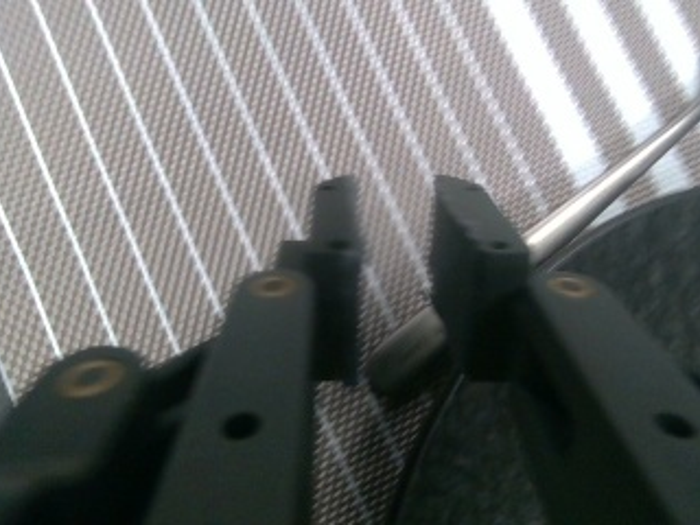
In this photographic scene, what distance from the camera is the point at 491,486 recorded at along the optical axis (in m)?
0.100

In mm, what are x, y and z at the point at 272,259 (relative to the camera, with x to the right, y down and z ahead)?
(-19, -1, 120)

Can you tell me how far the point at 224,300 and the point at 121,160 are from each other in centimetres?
4.4

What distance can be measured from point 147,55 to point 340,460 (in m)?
0.113

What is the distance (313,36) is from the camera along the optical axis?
5.06 inches

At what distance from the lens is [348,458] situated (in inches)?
4.54

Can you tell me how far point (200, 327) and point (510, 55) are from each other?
0.112m

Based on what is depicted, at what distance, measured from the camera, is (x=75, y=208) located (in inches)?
4.62

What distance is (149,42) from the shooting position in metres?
0.124

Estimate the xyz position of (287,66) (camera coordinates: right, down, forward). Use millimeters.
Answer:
(-17, -52, 127)

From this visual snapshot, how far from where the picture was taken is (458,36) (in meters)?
0.132

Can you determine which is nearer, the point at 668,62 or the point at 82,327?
the point at 82,327

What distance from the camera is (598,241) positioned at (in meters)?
0.103

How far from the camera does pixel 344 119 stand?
126 millimetres

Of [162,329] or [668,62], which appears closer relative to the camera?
[162,329]

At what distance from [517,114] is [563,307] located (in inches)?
3.09

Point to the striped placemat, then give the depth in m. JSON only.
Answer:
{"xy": [173, 143], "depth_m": 0.121}

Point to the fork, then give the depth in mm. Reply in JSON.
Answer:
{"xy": [620, 176], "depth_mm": 130}
